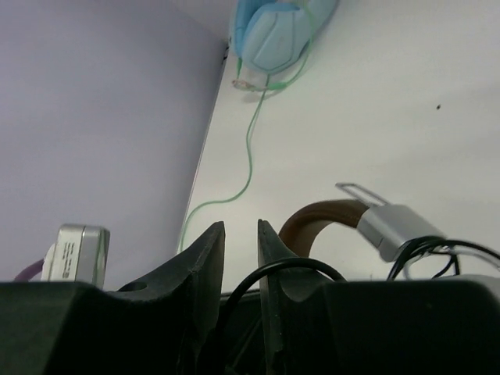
Gripper aimed at the headphones, within 3.6 cm?
[A] No [B] Yes
A
Quick sanity check: is the brown leather headband closer than 5 cm to the end effector tips?
[A] Yes [B] No
B
Along the gripper's pointing direction, how far is the fingertip plane from the headphones?
[A] 20 cm [B] 40 cm [C] 10 cm [D] 5 cm
B
